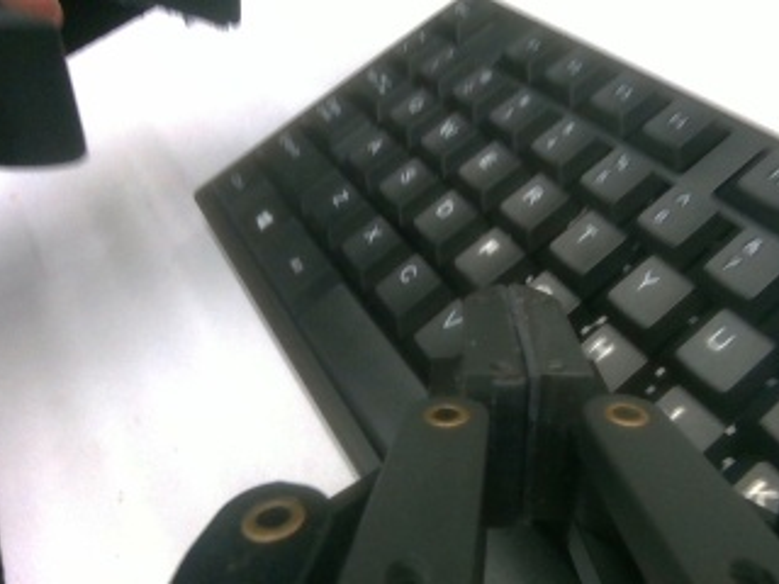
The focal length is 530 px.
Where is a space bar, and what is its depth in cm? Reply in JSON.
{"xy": [378, 385], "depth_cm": 12.2}
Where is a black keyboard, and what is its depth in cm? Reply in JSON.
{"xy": [500, 161], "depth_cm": 14.5}
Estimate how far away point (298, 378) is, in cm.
15.0
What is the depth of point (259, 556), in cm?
5.0
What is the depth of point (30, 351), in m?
0.182
